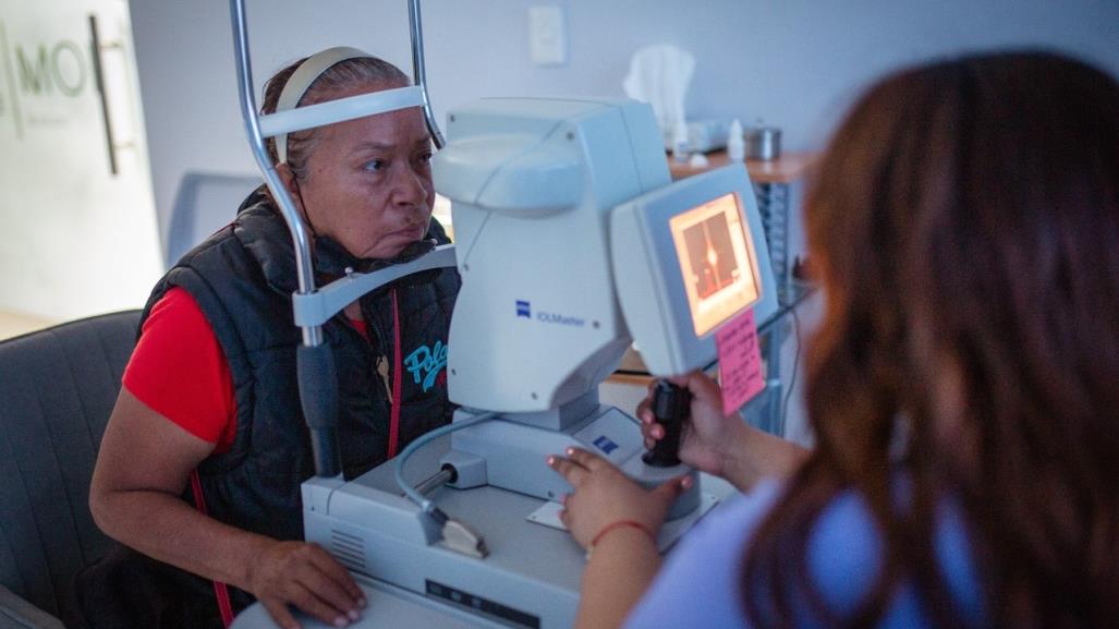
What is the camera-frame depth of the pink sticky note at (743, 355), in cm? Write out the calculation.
Opposite edges: (731, 318), (746, 404)
Actual span across the line of sight ≈ 8.5 cm
Apparent span = √((746 - 731)² + (404 - 318)²) = 87 px
Focal length ≈ 930 px
Distance from the camera = focal length × actual span / apparent span = 930 × 8.5 / 87 = 90.9 cm
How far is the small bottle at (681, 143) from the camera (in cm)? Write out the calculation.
Opposite edges: (679, 120), (681, 161)
Actual span across the line of sight ≈ 9.8 cm
Apparent span = √((681 - 679)² + (161 - 120)²) = 41 px
Distance from the camera = focal length × actual span / apparent span = 930 × 9.8 / 41 = 222.3 cm
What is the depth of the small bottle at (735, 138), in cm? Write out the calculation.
Opposite edges: (736, 119), (736, 162)
Actual span across the line of sight ≈ 10.1 cm
Apparent span = 162 - 119 = 43 px
Distance from the camera = focal length × actual span / apparent span = 930 × 10.1 / 43 = 218.4 cm
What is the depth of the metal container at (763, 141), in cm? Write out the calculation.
Opposite edges: (744, 143), (781, 143)
Actual span across the line of sight ≈ 8.7 cm
Apparent span = 781 - 744 = 37 px
Distance from the camera = focal length × actual span / apparent span = 930 × 8.7 / 37 = 218.7 cm
